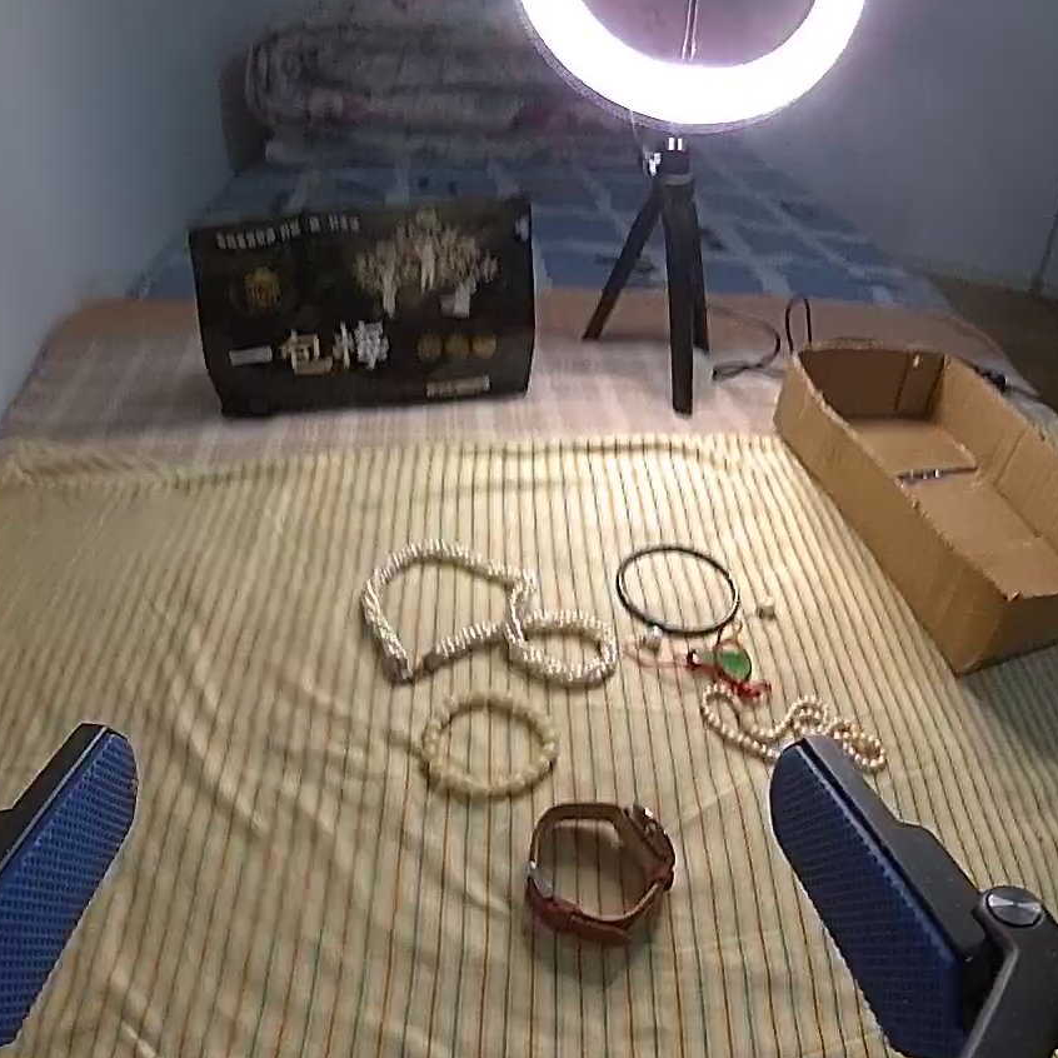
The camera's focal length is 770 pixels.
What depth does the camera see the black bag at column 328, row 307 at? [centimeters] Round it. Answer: 52 cm
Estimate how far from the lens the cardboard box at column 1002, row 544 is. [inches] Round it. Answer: 17 in
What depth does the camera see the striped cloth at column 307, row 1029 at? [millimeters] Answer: 240 mm
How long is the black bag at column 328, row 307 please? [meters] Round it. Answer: 0.24 m
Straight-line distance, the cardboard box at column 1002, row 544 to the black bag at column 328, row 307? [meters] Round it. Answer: 0.50 m
